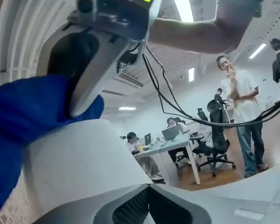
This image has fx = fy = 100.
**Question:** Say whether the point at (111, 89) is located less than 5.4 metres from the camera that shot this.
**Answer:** Yes

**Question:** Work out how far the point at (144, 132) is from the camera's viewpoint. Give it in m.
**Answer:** 5.17

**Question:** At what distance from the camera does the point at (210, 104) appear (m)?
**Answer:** 1.27

